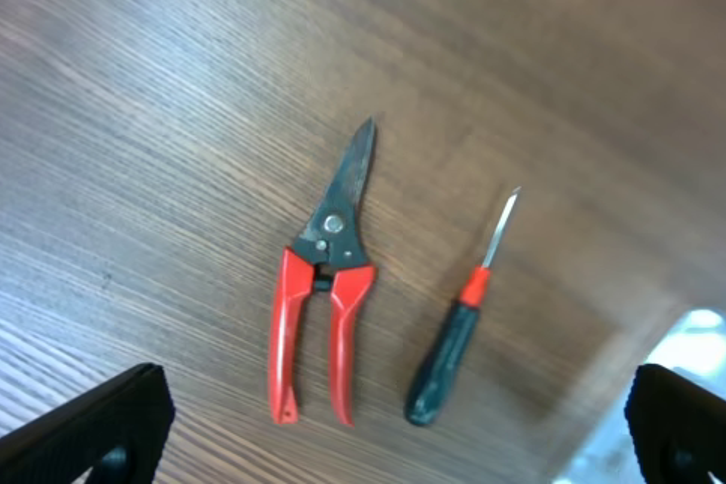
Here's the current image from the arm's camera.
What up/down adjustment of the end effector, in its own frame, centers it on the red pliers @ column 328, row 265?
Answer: Down 7.1 centimeters.
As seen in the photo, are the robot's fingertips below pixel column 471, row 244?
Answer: Yes.
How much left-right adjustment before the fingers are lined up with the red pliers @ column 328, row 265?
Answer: Left 4.1 centimeters.
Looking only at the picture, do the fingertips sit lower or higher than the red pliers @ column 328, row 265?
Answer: Lower.
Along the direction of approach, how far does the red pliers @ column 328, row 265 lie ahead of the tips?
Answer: 15.8 centimeters.
